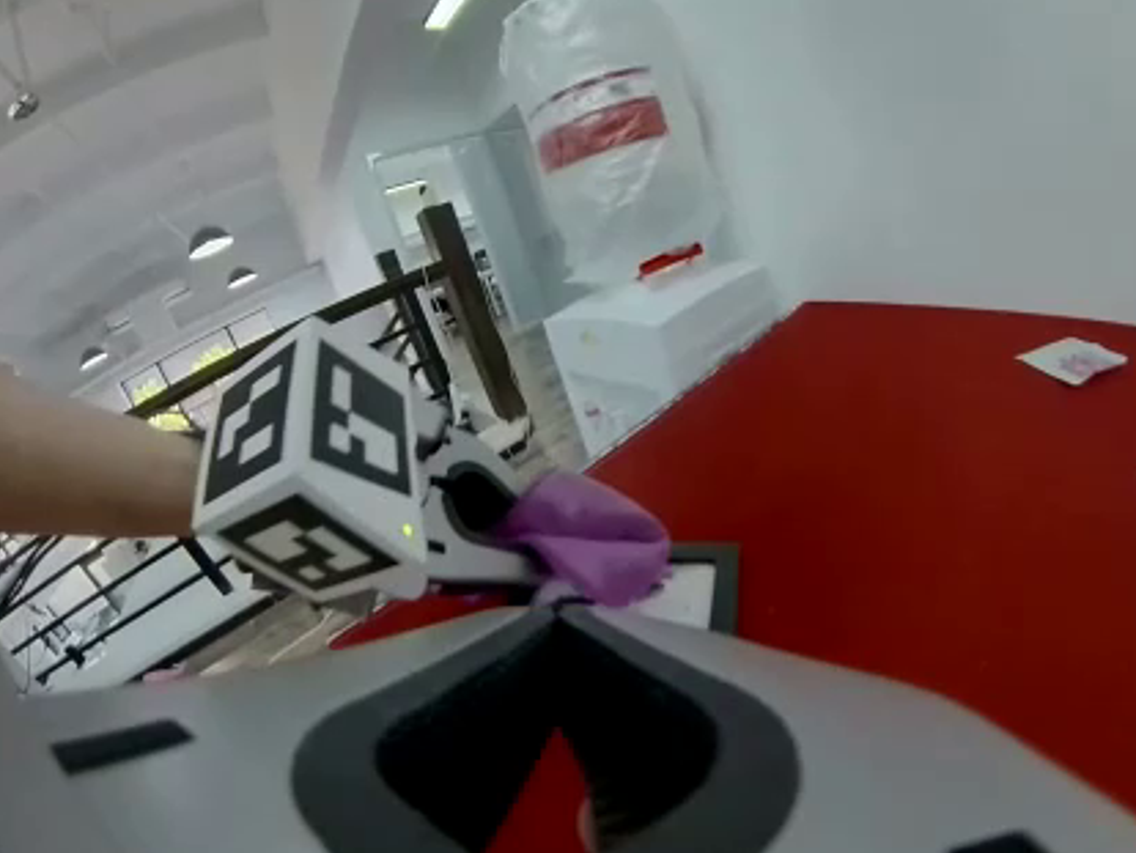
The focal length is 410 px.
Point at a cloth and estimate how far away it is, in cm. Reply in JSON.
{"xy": [585, 533], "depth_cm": 24.3}
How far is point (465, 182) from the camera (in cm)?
434.5
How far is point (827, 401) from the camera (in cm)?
37.6
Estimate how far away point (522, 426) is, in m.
2.263
